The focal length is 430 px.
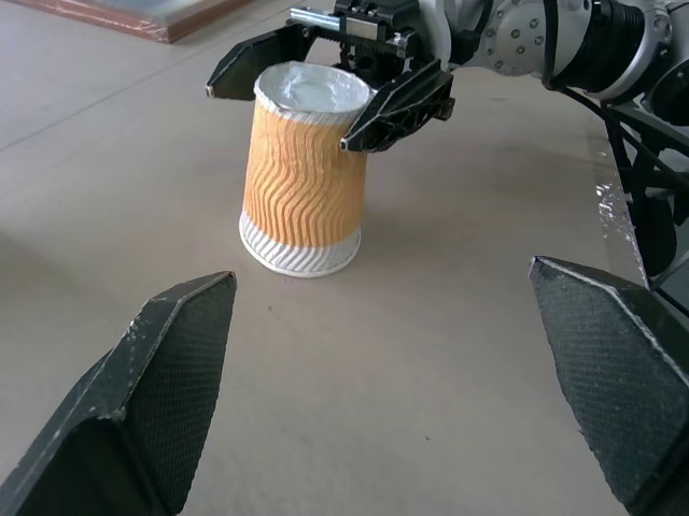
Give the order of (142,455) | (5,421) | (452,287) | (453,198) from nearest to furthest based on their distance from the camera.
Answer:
1. (142,455)
2. (5,421)
3. (452,287)
4. (453,198)

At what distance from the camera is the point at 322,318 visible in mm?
206

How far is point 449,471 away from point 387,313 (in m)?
0.077

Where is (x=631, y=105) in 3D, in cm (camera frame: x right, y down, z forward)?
(20.9, -11.3, 31.1)

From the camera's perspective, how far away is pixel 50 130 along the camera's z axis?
0.935ft

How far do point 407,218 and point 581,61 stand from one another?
0.496 feet

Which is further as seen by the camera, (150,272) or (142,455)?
(150,272)

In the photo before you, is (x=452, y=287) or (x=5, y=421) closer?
(x=5, y=421)

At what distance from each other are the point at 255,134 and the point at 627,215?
0.869 ft

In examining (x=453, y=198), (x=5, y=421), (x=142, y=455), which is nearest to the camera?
(x=142, y=455)

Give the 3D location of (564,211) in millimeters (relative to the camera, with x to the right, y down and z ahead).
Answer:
(152, -34, 297)

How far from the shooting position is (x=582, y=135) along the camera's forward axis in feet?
1.252

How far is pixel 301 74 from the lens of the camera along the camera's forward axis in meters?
0.197

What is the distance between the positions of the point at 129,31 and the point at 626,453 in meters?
0.504

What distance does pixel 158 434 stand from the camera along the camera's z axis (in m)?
0.064

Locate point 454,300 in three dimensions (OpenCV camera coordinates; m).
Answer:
(0.057, 0.022, 0.225)

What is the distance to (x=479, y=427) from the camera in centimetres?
17.6

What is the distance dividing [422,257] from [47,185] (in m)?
0.222

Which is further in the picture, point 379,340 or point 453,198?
point 453,198

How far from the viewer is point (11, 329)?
17.7 cm

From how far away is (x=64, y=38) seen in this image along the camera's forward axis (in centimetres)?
39.2

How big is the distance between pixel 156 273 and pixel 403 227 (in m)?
0.142

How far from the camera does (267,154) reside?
194mm
